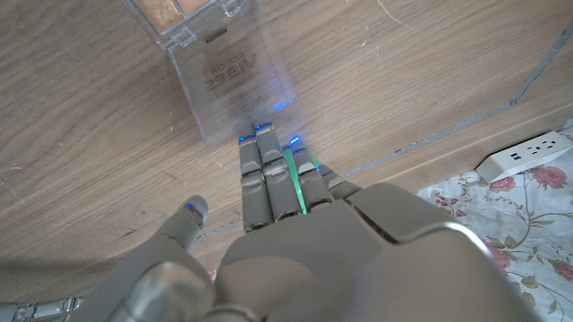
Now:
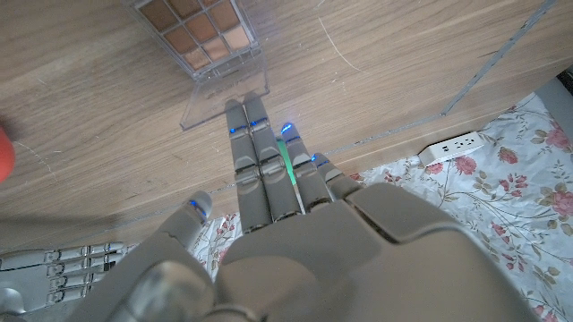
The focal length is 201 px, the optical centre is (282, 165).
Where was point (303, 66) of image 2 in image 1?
[319, 16]
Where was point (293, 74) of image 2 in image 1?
[306, 32]
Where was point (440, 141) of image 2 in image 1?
[506, 148]
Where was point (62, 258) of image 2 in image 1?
[37, 316]
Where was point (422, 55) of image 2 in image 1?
out of view
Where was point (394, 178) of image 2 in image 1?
[449, 201]
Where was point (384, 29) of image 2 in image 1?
out of view
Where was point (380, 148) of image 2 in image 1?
[426, 160]
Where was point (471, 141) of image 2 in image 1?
[552, 144]
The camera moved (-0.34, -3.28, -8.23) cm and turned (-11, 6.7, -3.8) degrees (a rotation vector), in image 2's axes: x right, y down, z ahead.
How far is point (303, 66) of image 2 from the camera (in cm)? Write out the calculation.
Match in image 1: (319, 16)
Lens distortion: small, but non-square pixels can throw off triangulation
Depth ~ 21.6 cm
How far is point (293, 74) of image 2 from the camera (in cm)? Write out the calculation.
Match in image 1: (306, 32)
Lens distortion: small, but non-square pixels can throw off triangulation
Depth ~ 22.2 cm
